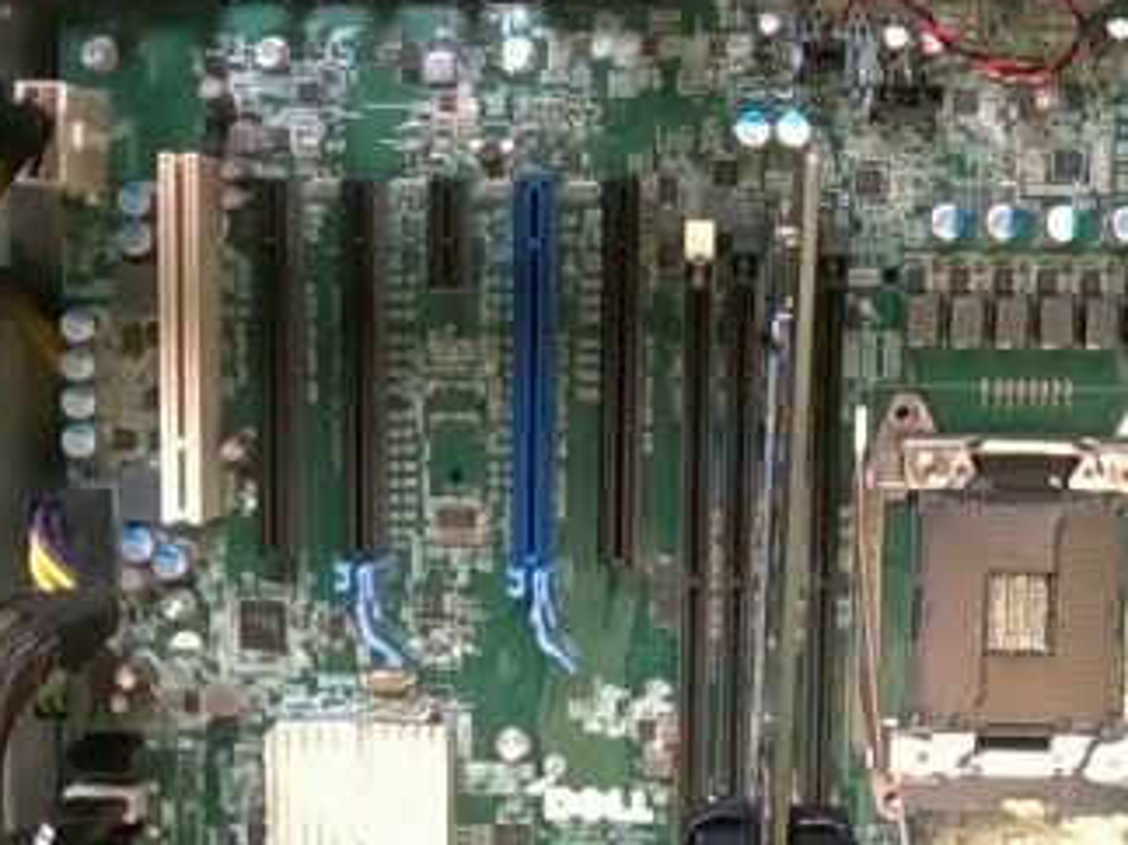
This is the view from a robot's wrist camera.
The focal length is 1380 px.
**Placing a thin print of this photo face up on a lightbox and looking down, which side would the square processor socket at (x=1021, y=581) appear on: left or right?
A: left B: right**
B: right

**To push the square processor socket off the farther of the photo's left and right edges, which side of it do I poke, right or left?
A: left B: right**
B: right

